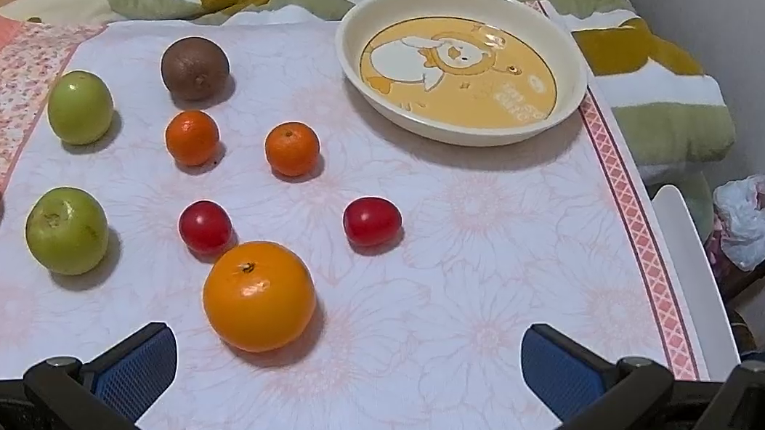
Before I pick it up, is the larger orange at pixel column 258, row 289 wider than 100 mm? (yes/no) no
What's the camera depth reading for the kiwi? 389 mm
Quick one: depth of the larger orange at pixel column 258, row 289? 261 mm
